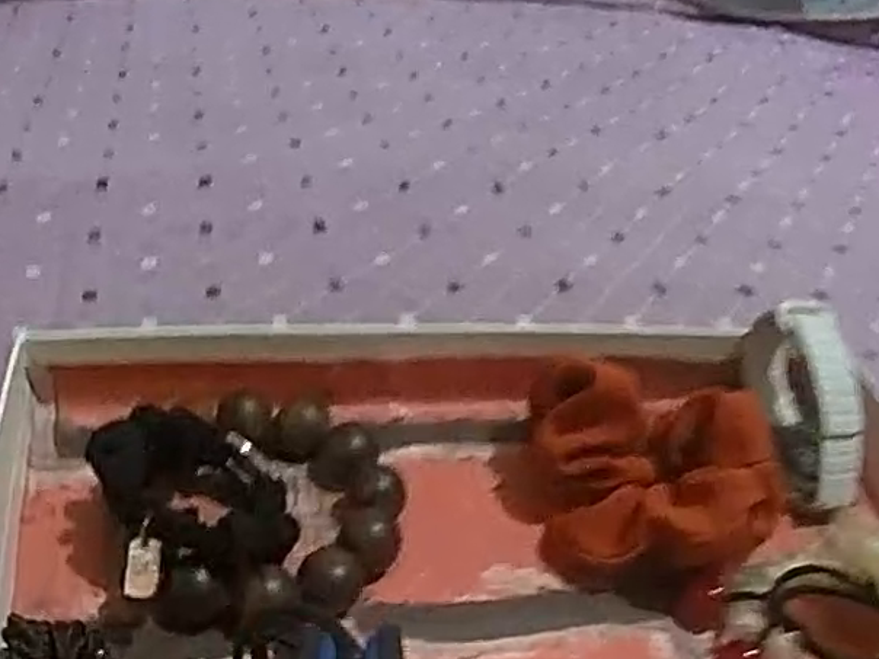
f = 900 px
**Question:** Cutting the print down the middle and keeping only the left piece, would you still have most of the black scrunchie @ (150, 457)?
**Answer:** yes

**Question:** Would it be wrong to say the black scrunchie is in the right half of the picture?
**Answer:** yes

